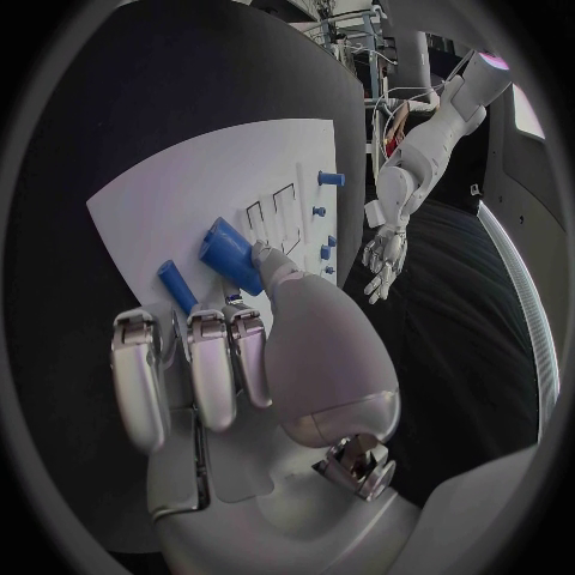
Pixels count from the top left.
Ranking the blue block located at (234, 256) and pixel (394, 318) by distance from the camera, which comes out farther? Pixel (394, 318).
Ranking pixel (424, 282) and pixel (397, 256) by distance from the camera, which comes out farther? Pixel (424, 282).
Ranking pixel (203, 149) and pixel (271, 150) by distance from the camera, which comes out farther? Pixel (271, 150).
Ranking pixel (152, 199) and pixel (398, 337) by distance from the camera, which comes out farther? Pixel (398, 337).
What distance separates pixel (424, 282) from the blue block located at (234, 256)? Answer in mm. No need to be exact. 1233 mm.
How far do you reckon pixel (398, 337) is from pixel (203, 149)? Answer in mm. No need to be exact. 904 mm.
